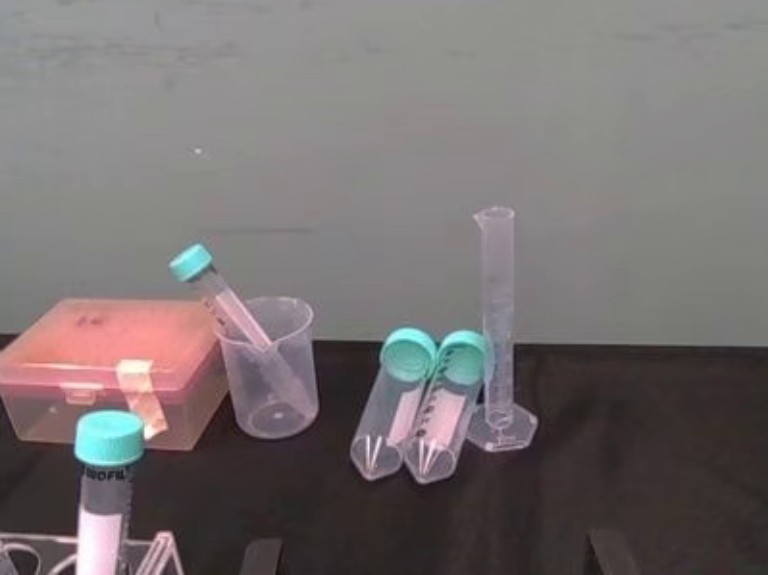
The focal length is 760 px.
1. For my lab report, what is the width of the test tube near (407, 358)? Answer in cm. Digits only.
3.1
